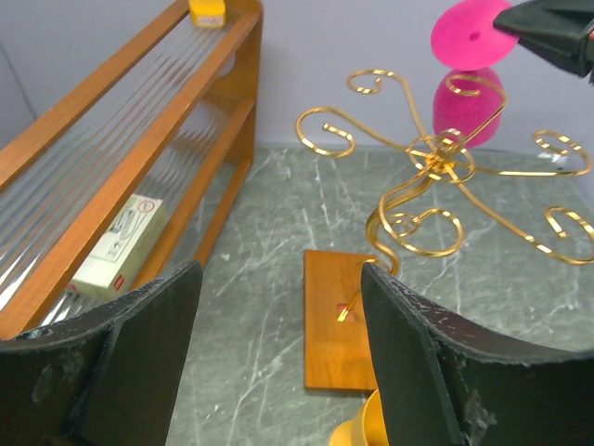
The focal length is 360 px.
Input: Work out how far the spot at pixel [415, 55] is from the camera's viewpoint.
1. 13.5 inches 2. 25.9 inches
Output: 2
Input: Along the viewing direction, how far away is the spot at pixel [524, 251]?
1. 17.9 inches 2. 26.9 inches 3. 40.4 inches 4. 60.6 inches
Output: 2
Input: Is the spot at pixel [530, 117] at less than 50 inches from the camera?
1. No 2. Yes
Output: 2
